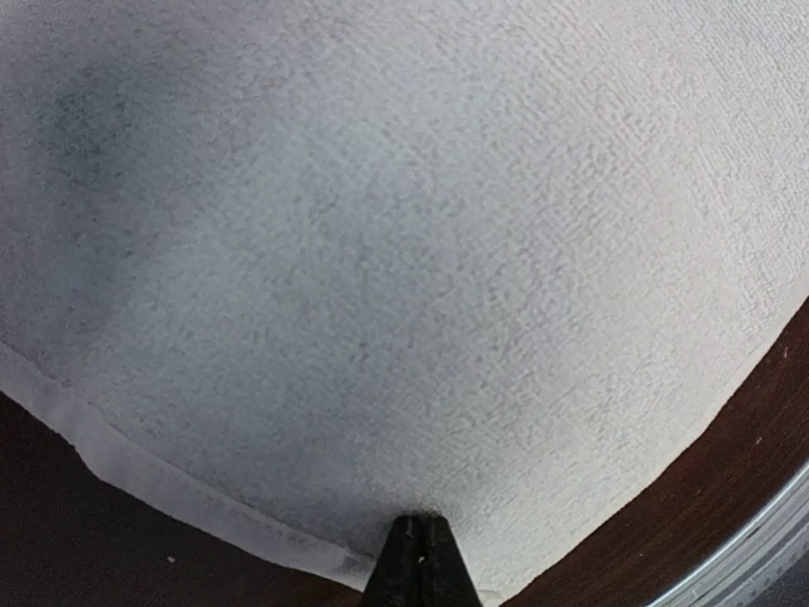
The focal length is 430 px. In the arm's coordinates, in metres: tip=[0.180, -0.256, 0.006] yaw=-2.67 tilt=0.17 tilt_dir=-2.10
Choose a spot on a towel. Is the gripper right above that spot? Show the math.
Towel: pixel (352, 264)
Where the gripper would land: (418, 530)
Offset right in the image ≈ -0.012 m
Offset up in the image ≈ 0.065 m
Image right, in the arm's axes = (cos(yaw), sin(yaw)) = (cos(-2.67), sin(-2.67)) = (-0.891, -0.454)
Image up, in the arm's axes = (-sin(yaw), cos(yaw)) = (0.454, -0.891)
Move = offset right × image right + offset up × image up = -0.012 × (-0.891, -0.454) + 0.065 × (0.454, -0.891) = (0.040, -0.052) m
Target = tip + move = (0.180, -0.256) + (0.040, -0.052) = (0.220, -0.308) m
Length of the move = √(0.040² + (-0.052)²) = 0.066 m
Lined up (within 0.02 m)? 0.066 ≥ 0.02, so no
